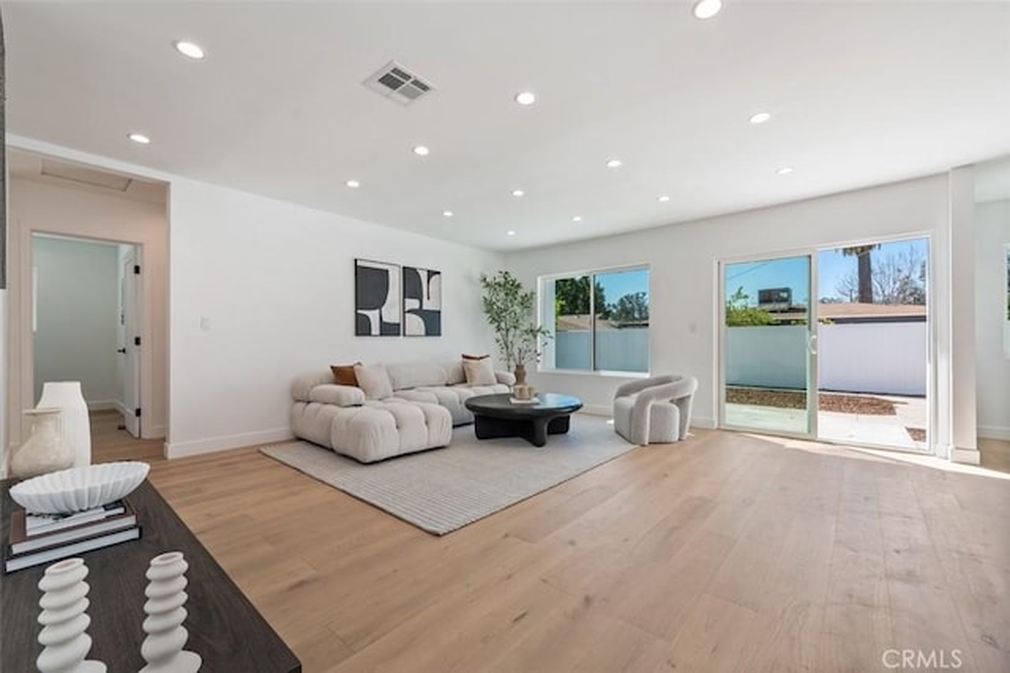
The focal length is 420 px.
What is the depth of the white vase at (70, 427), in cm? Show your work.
Edges: (65, 381), (74, 466)
True size ≈ 33.0 cm
Size in pixels = √((74 − 65)² + (466 − 381)²) = 85 px
Depth = focal length × true size ÷ size in pixels = 420 × 33.0 ÷ 85 = 163.1 cm
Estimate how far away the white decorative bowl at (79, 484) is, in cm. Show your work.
Edges: (14, 503), (150, 468)
True size ≈ 39.4 cm
Size in pixels = √((150 − 14)² + (503 − 468)²) = 140 px
Depth = focal length × true size ÷ size in pixels = 420 × 39.4 ÷ 140 = 118.2 cm
